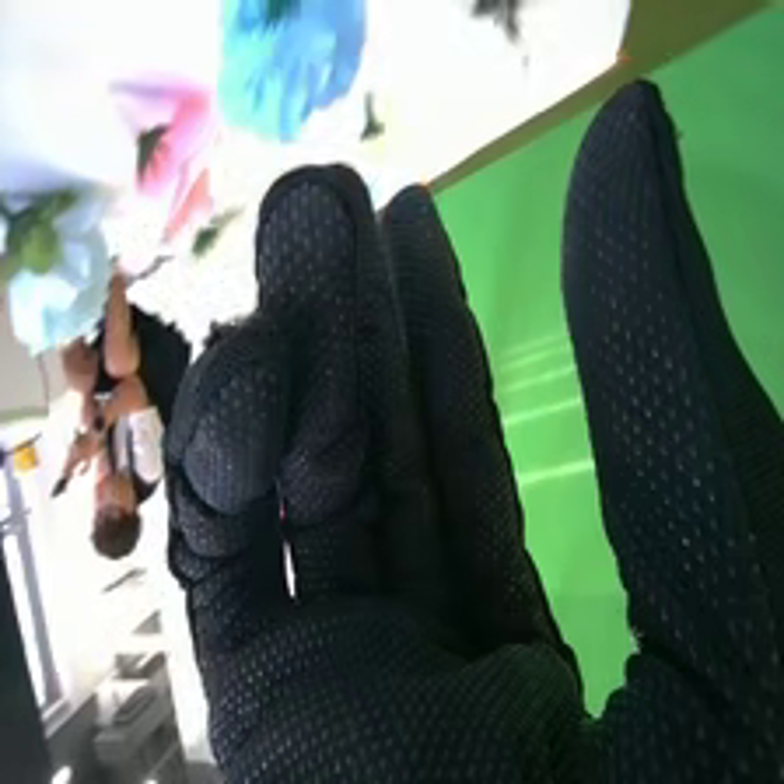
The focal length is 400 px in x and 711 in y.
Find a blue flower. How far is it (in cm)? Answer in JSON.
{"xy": [292, 68], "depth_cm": 11.0}
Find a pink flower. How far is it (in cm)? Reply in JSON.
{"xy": [162, 148], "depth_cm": 14.4}
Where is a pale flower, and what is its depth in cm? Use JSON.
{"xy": [61, 288], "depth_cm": 16.6}
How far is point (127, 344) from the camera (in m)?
2.077
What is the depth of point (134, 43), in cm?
12.9
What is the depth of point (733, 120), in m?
0.974
